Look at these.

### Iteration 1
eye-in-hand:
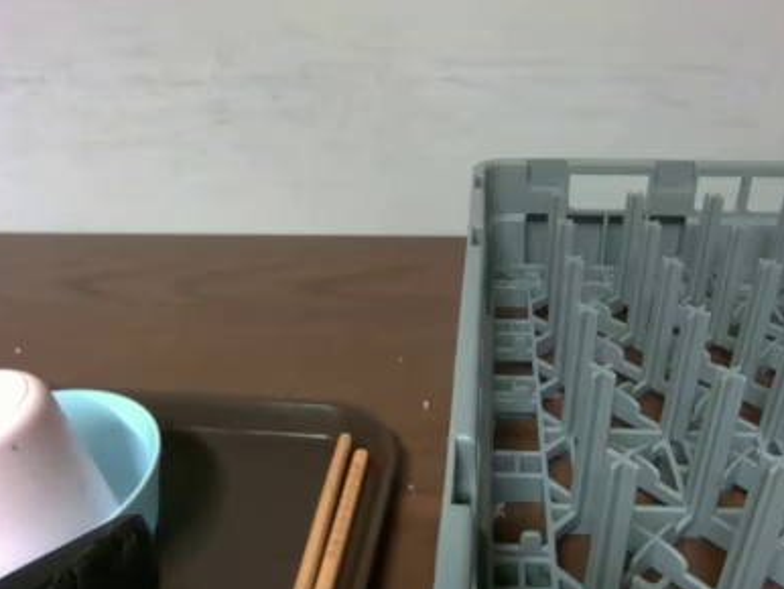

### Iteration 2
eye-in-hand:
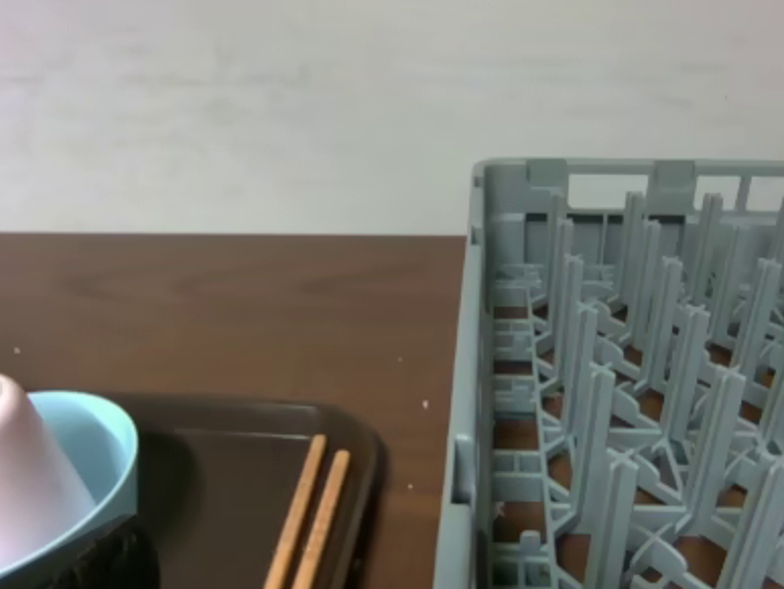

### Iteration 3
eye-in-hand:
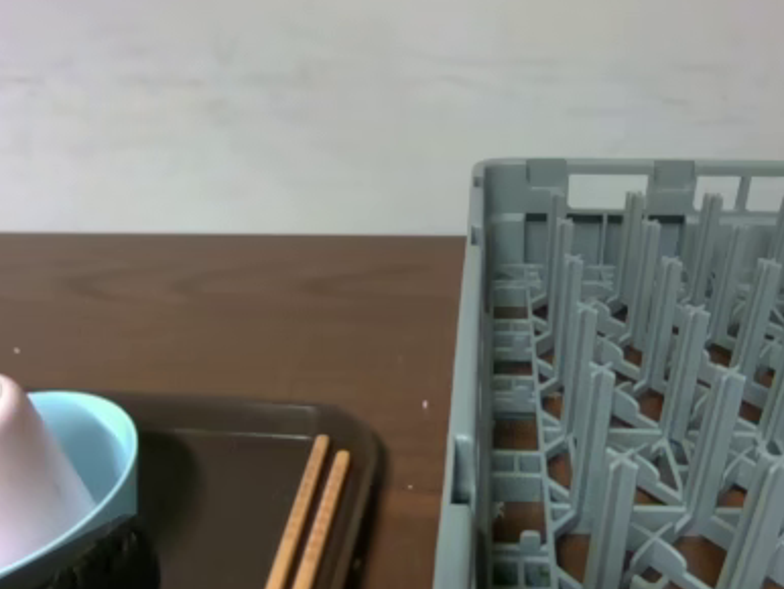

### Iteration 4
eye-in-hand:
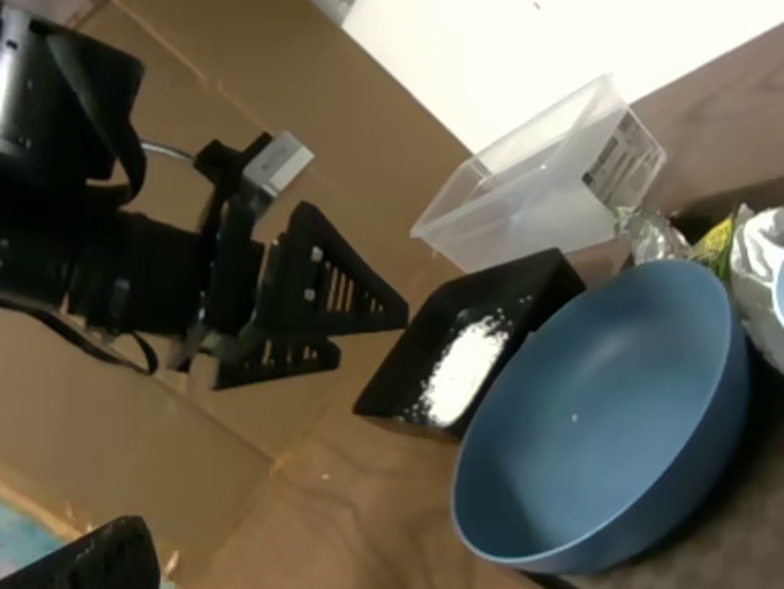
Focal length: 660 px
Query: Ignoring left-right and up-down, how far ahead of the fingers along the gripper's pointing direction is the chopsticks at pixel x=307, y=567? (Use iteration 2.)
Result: ~14.4 cm
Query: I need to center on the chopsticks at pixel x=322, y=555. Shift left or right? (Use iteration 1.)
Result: left
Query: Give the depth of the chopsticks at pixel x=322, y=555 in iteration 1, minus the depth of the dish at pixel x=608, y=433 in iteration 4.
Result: -11.3 cm
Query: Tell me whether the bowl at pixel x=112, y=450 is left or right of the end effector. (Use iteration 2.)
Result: left
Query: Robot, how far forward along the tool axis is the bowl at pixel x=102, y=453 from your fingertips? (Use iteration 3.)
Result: ~18.6 cm
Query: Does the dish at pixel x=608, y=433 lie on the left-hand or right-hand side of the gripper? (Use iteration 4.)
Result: right
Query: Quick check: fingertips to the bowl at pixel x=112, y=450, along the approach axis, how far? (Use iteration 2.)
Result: ~18.4 cm
